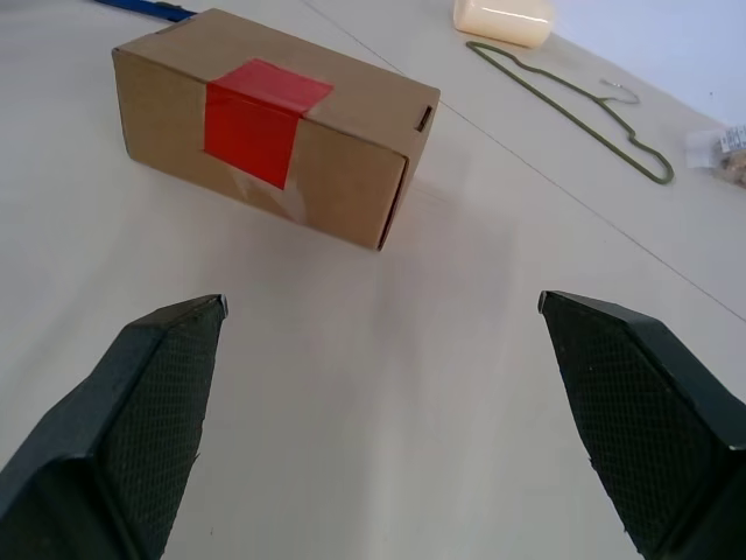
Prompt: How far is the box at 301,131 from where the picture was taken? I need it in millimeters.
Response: 205 mm

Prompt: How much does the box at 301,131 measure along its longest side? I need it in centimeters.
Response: 14.3 cm

